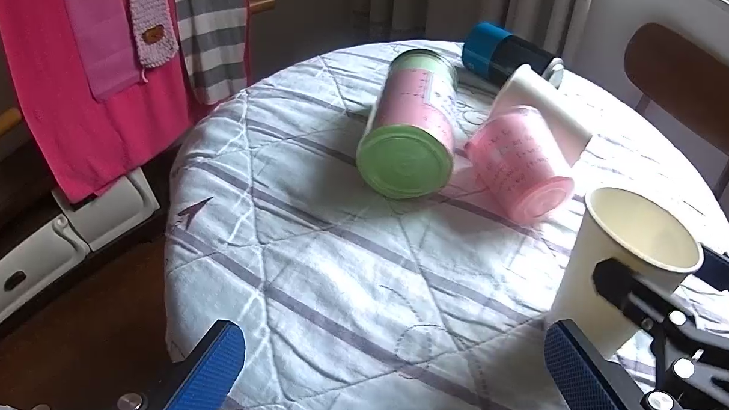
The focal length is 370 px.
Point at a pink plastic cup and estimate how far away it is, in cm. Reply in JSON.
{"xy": [515, 153], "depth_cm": 24.8}
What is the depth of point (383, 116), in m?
0.25
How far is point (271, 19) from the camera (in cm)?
114.2
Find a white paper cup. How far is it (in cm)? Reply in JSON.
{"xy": [525, 88], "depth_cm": 28.7}
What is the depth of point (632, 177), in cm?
31.7
